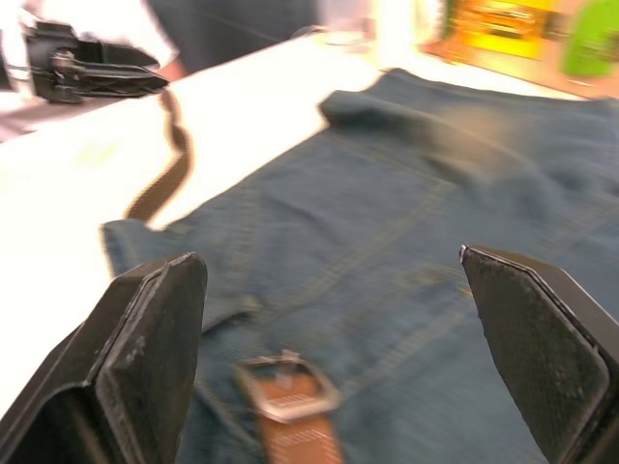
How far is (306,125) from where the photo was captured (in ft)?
1.367

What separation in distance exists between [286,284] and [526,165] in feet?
0.673

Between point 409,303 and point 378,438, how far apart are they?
0.079 metres

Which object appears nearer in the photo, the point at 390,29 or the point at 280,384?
the point at 280,384

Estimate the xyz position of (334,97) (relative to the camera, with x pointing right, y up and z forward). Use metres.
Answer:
(0.034, 0.149, 0.425)

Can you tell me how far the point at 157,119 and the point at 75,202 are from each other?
0.518ft

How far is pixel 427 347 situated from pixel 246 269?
0.126 m

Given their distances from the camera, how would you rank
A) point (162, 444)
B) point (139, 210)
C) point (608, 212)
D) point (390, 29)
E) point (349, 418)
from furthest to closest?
point (390, 29) → point (139, 210) → point (608, 212) → point (349, 418) → point (162, 444)

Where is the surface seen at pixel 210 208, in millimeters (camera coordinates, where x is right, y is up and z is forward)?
(-80, 18, 324)

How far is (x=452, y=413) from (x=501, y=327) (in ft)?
0.375

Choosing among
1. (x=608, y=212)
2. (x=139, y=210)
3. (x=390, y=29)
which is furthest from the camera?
(x=390, y=29)

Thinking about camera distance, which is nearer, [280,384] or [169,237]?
[280,384]

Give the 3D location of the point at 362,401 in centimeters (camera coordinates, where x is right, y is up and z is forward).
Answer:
(2.8, -8.3, 18.1)

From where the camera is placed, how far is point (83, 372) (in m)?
0.055

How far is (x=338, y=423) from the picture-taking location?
17.4 cm

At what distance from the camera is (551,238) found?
0.236 metres

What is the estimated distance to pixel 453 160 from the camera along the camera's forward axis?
31.0 centimetres

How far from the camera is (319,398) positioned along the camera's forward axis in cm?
18.0

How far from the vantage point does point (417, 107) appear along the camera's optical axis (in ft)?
1.279

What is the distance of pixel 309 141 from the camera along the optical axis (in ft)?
1.241

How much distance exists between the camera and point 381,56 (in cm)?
51.8

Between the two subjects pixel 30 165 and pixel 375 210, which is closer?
pixel 375 210

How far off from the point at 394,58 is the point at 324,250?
36.1cm
